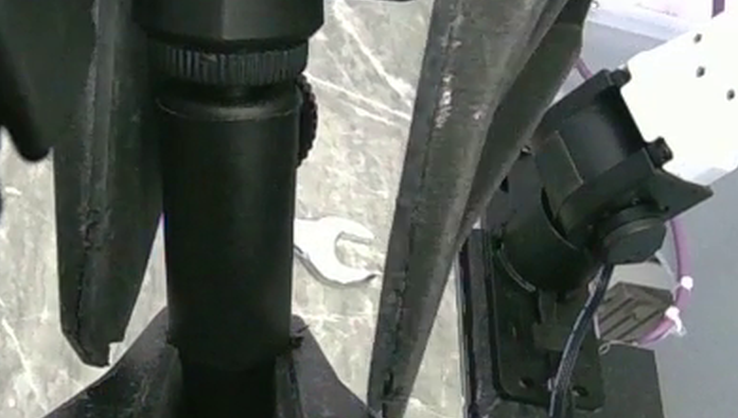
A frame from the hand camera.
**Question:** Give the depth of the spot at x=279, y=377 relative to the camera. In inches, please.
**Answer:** 4.3

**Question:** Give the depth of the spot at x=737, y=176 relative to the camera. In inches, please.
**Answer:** 26.4

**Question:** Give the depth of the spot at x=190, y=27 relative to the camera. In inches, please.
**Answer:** 3.8

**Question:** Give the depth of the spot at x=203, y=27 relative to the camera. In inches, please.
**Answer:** 3.8

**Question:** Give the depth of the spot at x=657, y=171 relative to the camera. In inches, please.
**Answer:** 16.4

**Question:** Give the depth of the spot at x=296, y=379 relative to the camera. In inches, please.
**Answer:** 4.2

